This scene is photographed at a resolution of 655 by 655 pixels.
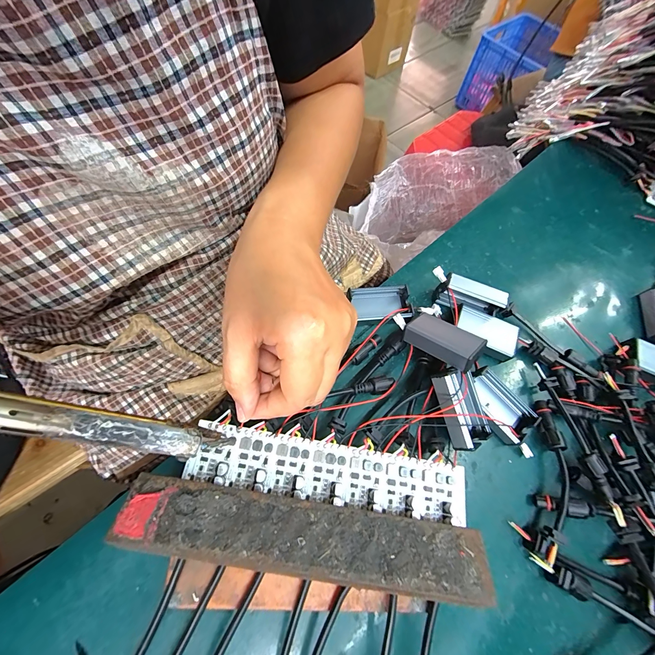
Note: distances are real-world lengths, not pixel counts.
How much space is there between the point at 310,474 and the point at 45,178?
0.218 m

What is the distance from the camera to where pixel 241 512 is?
0.155 metres

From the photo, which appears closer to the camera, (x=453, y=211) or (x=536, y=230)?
(x=536, y=230)

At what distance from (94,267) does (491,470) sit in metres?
0.300

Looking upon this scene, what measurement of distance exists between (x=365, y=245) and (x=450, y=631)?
362 millimetres

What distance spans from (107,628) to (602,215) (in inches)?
21.69

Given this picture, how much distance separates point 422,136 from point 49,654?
956mm

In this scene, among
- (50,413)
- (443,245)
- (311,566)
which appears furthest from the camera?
(443,245)

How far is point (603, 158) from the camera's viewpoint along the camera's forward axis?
373 mm

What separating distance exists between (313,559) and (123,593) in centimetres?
11.8

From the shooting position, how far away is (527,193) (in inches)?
13.37

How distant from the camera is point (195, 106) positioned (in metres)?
0.160

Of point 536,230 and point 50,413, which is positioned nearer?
point 50,413

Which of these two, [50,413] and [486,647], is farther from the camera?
[486,647]

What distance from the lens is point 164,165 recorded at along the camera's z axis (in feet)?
0.543

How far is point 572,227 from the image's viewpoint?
320mm

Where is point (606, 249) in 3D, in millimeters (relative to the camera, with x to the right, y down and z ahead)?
(294, -82, 311)

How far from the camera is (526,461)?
8.67 inches

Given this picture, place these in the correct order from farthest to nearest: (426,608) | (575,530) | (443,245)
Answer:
(443,245) > (575,530) > (426,608)

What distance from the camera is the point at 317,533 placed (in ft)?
0.501

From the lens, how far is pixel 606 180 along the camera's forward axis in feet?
1.200

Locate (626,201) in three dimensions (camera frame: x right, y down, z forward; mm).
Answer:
(367, -154, 361)

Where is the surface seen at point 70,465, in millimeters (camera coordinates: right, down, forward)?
(-331, 178, 380)
